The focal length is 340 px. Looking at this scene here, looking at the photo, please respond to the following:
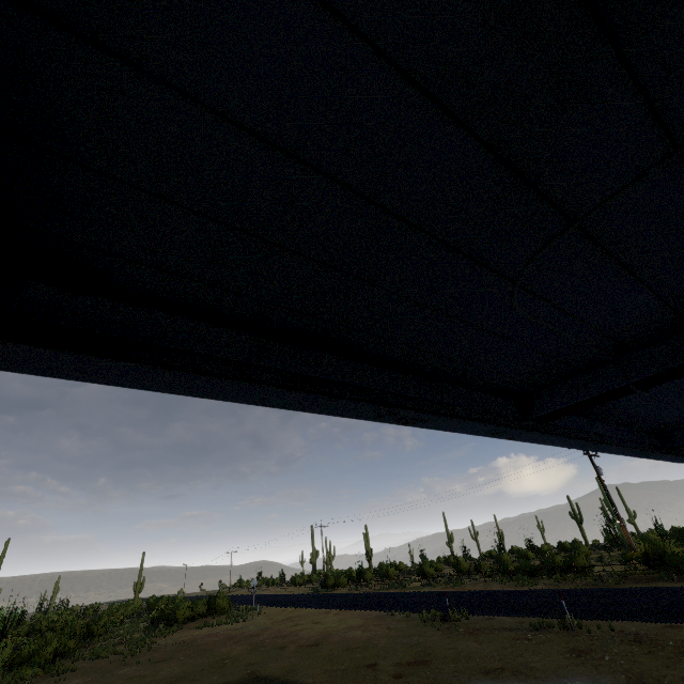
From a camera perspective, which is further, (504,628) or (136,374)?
(504,628)

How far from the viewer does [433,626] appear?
16.2 meters

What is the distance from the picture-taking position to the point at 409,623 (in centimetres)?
1762

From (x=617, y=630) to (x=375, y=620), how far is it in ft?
41.6

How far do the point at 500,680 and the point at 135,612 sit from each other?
57.2 meters

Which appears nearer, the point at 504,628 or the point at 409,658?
the point at 409,658

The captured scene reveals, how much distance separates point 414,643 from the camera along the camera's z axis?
46.1ft

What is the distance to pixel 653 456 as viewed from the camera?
15.3 feet

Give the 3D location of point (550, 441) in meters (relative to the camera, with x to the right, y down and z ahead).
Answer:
(1.97, 0.94, 3.22)

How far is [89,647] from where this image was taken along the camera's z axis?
88.3ft

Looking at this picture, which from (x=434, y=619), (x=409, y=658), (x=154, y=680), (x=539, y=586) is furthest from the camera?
(x=539, y=586)

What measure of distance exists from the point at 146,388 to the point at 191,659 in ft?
76.6

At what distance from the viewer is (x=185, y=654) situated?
18.8m

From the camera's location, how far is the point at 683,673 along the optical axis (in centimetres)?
812

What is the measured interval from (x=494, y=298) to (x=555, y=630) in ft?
56.4

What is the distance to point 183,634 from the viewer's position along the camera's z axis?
25.9m

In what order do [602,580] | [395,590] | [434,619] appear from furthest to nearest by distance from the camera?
[395,590] > [602,580] > [434,619]

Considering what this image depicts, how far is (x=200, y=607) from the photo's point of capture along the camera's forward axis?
102 ft

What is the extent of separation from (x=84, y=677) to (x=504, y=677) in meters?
20.6

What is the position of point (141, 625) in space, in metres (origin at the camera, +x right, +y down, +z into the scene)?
(-20.91, 29.61, 35.69)

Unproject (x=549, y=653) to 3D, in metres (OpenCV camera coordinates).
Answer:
(6.51, 9.76, 10.71)

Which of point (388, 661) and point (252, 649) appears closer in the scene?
point (388, 661)

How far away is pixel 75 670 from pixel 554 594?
27258mm
